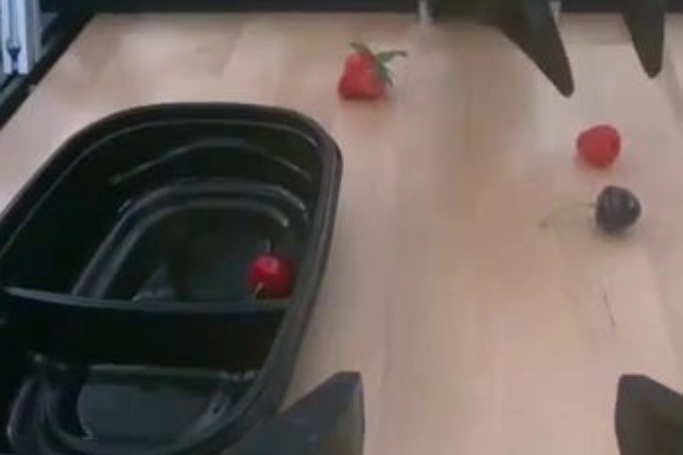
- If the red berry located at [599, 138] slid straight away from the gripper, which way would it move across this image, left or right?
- Right
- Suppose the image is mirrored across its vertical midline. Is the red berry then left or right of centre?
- Left
